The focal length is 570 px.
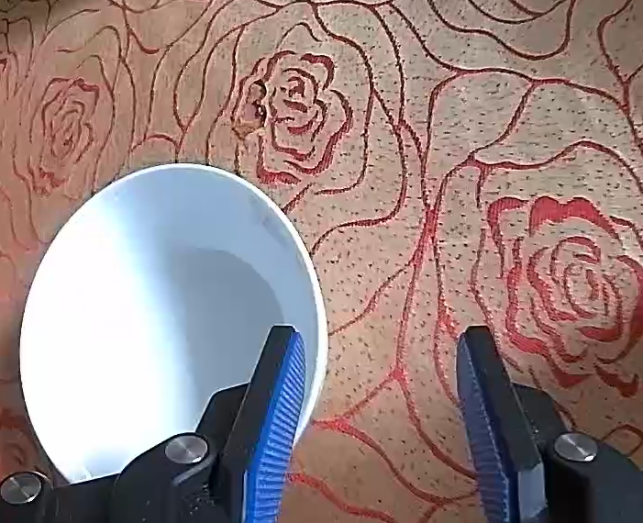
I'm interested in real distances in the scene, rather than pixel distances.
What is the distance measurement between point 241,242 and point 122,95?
14.9 cm

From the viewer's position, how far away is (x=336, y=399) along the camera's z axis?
19.4cm

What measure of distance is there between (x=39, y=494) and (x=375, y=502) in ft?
0.425

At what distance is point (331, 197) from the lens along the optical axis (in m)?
0.217

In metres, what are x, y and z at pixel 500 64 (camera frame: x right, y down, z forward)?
(0.072, -0.079, 0.209)

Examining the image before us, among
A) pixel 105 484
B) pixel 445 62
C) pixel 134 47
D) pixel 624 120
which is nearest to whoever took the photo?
pixel 105 484

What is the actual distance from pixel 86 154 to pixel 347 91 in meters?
0.141

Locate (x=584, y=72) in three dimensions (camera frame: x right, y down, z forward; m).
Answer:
(0.102, -0.072, 0.194)

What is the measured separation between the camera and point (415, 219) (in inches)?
7.99

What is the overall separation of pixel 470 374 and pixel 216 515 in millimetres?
53

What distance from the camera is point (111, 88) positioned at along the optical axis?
28.1cm

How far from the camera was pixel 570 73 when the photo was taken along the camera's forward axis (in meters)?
0.196

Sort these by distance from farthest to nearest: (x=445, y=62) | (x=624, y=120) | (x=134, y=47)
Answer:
1. (x=134, y=47)
2. (x=445, y=62)
3. (x=624, y=120)

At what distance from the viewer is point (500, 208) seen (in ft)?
0.634

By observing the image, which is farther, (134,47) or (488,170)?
(134,47)

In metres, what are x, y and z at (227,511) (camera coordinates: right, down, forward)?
(-0.014, 0.037, 0.076)

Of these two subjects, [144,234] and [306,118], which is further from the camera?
[306,118]

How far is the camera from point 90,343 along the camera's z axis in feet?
0.627

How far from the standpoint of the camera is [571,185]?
186mm

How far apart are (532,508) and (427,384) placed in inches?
4.45

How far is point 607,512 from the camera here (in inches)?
2.46

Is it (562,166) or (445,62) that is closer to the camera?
(562,166)
